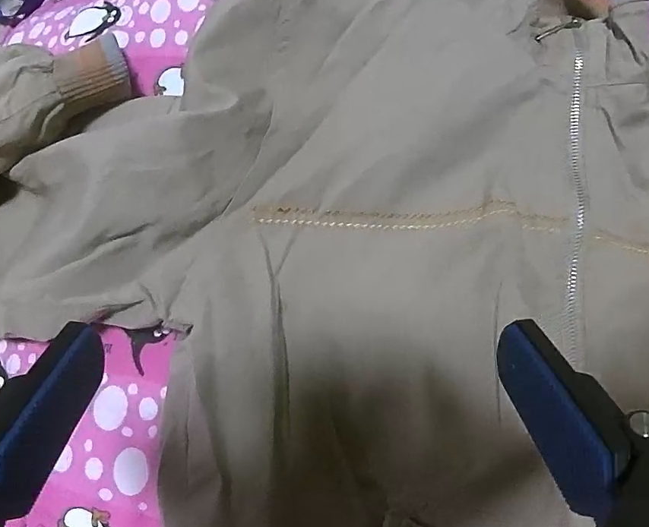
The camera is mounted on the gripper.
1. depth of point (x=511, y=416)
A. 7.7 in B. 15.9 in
A
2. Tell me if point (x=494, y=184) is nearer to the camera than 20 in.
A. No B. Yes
B
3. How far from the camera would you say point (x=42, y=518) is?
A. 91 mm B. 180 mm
B
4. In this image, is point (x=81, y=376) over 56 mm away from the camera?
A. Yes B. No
A
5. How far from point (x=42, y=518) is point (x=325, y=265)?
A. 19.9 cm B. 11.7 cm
A
